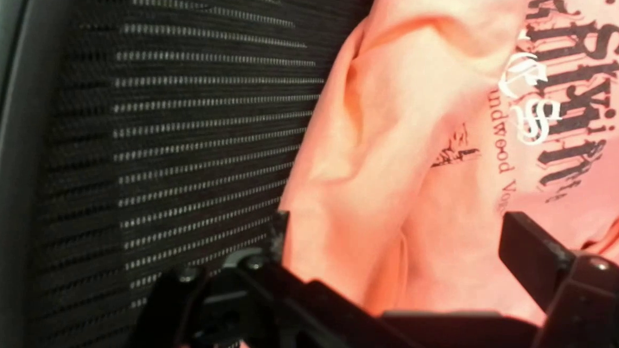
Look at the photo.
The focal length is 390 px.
The distance between the camera and the spot at (523, 306) comes out to 25 centimetres.
The distance between the camera and the spot at (199, 42) comes out to 17 centimetres.
The distance between the camera and the spot at (550, 20) comes out to 20 centimetres.
The distance between the camera and the spot at (147, 179) comes out to 17 centimetres.
The distance between the camera and the spot at (557, 107) comes out to 20 centimetres.
The distance between the camera and the spot at (420, 171) comes out to 18 centimetres.
Along the camera's viewing axis, the spot at (120, 240) is 17 centimetres out.
